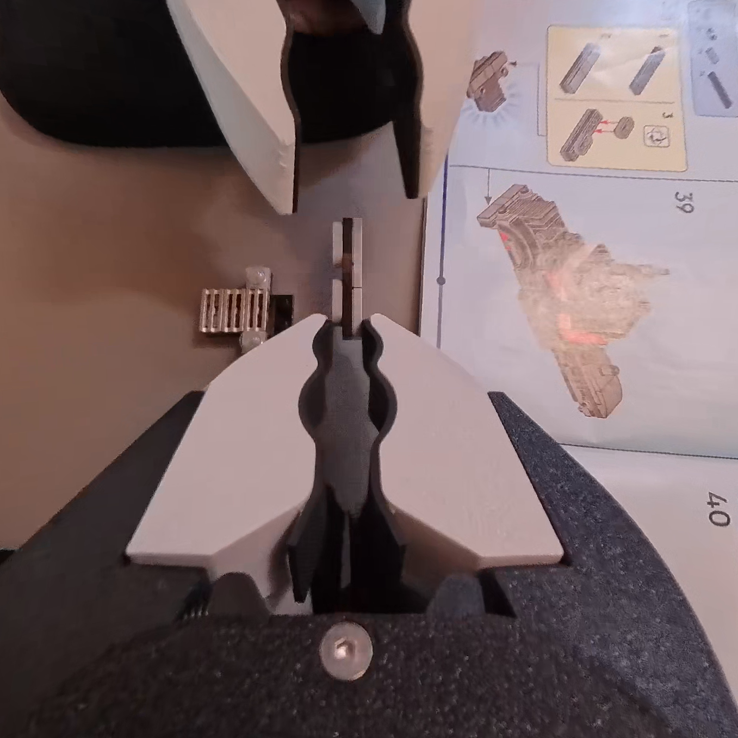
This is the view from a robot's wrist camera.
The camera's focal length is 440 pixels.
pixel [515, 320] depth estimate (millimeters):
161
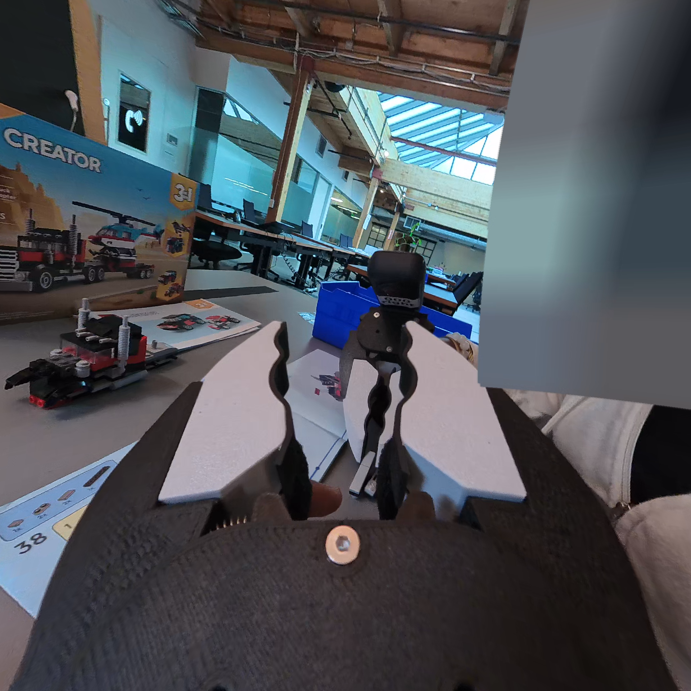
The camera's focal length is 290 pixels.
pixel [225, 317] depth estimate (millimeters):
486
